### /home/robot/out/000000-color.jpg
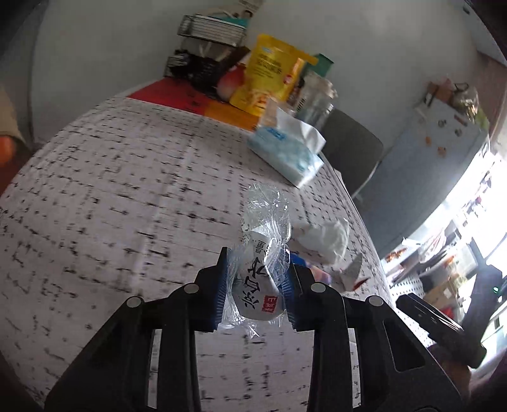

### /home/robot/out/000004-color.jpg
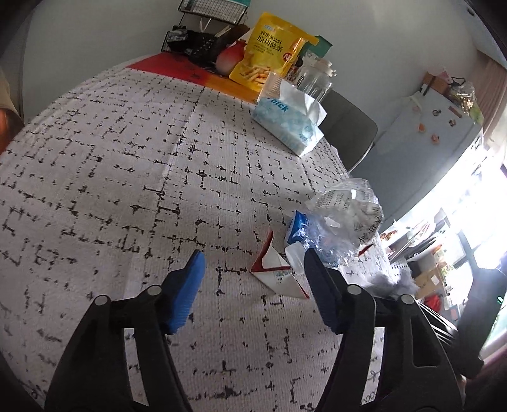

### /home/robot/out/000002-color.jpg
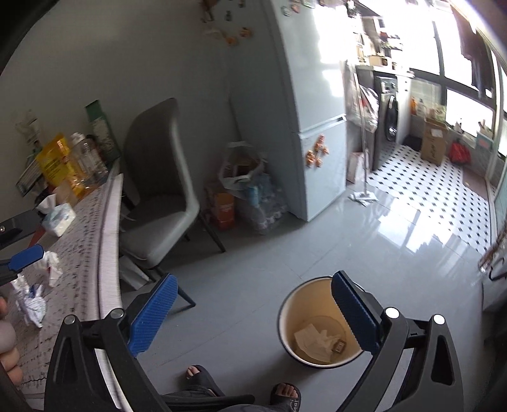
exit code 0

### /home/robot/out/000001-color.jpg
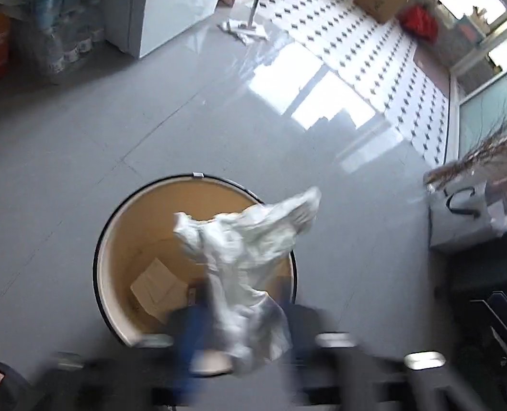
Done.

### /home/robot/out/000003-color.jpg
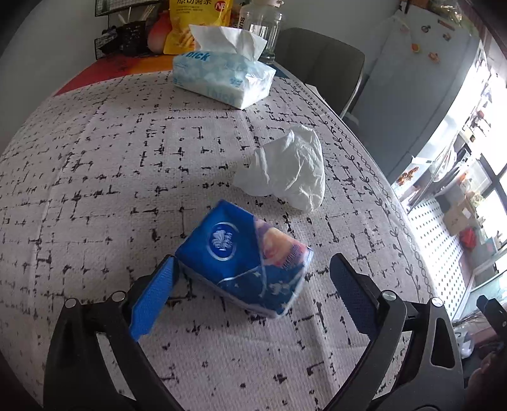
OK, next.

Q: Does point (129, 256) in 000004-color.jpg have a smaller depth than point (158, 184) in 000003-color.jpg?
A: Yes.
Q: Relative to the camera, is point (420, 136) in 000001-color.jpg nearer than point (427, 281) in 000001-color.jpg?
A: No.
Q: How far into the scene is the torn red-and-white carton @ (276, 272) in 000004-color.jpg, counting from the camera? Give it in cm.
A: Approximately 18.6 centimeters.
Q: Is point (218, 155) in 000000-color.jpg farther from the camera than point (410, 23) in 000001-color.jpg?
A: No.
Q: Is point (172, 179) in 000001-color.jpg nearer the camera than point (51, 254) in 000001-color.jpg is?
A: Yes.
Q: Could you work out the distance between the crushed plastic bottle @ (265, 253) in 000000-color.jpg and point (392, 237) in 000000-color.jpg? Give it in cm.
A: Approximately 125.9 centimeters.
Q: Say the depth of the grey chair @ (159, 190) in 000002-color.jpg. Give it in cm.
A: Approximately 96.8 centimeters.
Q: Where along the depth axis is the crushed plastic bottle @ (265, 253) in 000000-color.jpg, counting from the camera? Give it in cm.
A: Approximately 9.4 centimeters.
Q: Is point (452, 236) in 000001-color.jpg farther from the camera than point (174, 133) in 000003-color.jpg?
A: Yes.
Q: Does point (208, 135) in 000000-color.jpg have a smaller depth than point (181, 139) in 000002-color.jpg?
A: Yes.
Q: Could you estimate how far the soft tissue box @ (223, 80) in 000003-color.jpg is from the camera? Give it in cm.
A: Approximately 22.2 centimeters.
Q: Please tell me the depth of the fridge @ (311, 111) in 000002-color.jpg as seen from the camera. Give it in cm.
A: Approximately 80.8 centimeters.
